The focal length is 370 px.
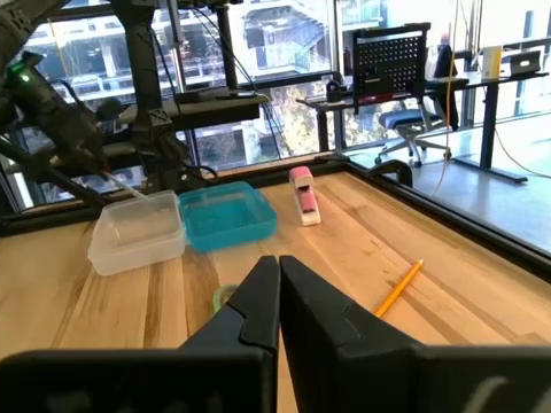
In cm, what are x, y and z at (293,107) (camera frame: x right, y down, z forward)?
(15.3, -89.4, 341.3)

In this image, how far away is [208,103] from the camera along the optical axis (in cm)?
110.7

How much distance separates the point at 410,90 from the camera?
8.012ft

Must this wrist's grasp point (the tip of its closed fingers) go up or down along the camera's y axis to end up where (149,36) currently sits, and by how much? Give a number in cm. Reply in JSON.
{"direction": "up", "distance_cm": 31.6}

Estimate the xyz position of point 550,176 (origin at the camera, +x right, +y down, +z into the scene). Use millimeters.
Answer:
(2038, -226, 2952)

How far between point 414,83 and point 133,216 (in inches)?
88.66

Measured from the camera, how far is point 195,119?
105.9 centimetres

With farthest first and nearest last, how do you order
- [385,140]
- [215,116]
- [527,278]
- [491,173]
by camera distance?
[385,140], [491,173], [215,116], [527,278]

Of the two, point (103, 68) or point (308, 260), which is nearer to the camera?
point (308, 260)

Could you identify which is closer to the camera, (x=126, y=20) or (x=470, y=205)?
(x=126, y=20)

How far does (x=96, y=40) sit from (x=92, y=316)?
2.91m

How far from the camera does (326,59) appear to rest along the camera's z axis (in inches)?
133.28

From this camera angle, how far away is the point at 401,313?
373mm

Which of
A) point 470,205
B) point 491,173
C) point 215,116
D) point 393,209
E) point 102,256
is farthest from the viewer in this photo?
point 491,173

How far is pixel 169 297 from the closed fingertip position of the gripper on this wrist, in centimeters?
35.8

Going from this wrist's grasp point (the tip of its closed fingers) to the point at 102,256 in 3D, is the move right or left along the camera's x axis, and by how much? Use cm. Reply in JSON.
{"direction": "left", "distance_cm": 23.4}

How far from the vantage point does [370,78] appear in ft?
7.61

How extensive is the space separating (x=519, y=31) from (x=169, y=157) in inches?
170.30

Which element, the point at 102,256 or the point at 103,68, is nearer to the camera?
the point at 102,256

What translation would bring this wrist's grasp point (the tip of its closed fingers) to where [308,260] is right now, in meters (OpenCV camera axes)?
(0.039, 0.050, 0.372)

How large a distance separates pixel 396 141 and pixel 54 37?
3.07 metres

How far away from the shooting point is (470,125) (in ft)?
12.02

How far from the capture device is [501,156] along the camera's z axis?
137.40 inches

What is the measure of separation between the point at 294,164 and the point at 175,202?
324mm

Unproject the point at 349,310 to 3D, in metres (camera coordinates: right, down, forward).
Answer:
(0.014, 0.020, 0.073)

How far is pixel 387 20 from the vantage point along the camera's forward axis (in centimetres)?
337.0

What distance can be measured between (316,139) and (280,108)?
0.43 m
